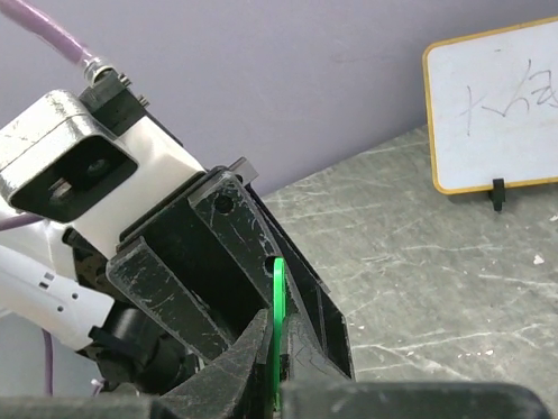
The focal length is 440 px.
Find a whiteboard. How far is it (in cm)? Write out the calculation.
Position in the image: (541, 101)
Edge pixels: (533, 23), (551, 181)
Span in pixels = sqrt((551 - 533)**2 + (181 - 23)**2) = 159 px
Actual span ~ 20.9 cm
Depth = focal length * actual span / span in pixels = 440 * 20.9 / 159 = 57.8 cm
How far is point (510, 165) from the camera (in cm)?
56.4
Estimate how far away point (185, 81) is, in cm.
60.4
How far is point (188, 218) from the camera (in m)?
0.19
